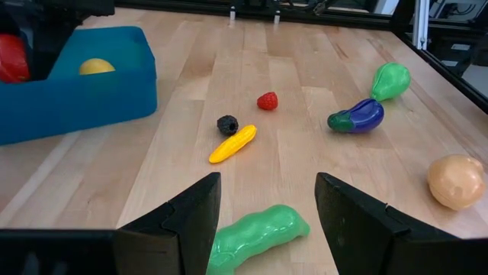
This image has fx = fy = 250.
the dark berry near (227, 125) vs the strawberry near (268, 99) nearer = dark berry
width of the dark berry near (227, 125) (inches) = 0.9
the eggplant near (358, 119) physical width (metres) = 0.032
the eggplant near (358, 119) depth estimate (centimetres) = 28.7
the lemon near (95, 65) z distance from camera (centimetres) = 29.7
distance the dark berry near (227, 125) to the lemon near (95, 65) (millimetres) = 181
